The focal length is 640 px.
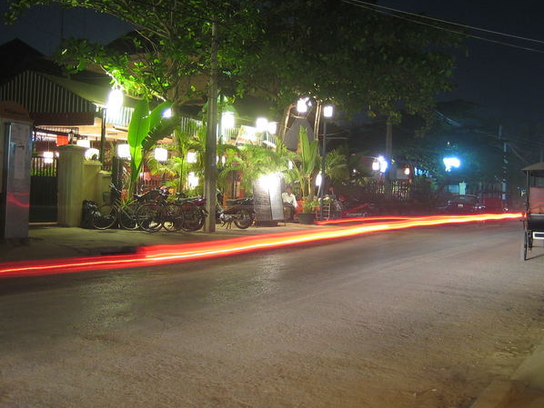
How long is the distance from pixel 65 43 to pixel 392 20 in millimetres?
11542

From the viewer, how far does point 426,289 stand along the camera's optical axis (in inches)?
438

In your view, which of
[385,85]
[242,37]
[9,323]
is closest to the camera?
[9,323]

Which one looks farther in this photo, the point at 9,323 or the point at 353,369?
the point at 9,323

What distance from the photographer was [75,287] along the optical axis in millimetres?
10214

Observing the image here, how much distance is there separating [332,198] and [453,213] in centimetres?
1591

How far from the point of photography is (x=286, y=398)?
205 inches

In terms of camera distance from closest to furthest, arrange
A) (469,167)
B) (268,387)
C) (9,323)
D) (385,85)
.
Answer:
(268,387)
(9,323)
(385,85)
(469,167)

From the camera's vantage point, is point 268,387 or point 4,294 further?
point 4,294

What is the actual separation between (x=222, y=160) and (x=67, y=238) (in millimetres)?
11711

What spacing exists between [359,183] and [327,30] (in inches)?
754

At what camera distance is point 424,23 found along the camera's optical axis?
23157mm

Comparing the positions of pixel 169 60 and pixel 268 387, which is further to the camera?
pixel 169 60

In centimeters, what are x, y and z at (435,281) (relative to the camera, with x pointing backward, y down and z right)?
(-1211, 146, 308)

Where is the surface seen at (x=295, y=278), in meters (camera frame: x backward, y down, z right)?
(-11.79, 1.37, 0.43)

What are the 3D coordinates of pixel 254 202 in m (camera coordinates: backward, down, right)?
(-23.90, -0.07, -0.66)

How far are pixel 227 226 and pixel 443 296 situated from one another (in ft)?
45.5

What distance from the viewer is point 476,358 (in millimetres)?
6816

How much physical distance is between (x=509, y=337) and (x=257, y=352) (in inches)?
131

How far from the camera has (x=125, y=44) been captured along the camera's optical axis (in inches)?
1506

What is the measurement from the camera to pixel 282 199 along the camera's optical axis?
2636 centimetres

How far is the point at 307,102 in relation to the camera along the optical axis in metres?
29.0

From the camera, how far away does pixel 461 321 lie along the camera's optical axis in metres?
8.60
